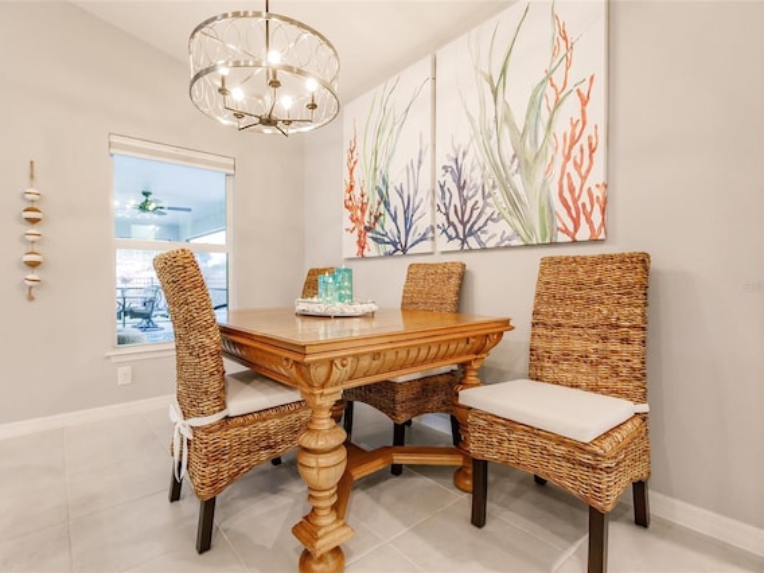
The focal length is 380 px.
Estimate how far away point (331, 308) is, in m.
1.75
